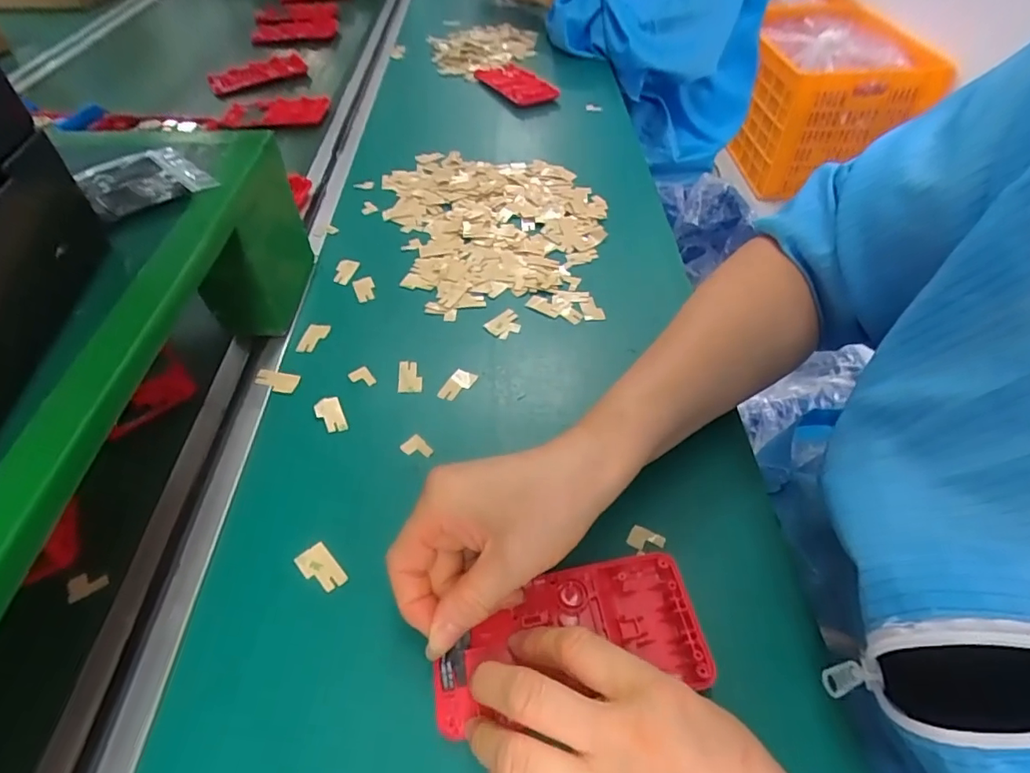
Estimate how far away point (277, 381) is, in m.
0.36
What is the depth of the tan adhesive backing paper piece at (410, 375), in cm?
36.4
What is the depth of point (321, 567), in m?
0.28
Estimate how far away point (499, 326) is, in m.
0.40
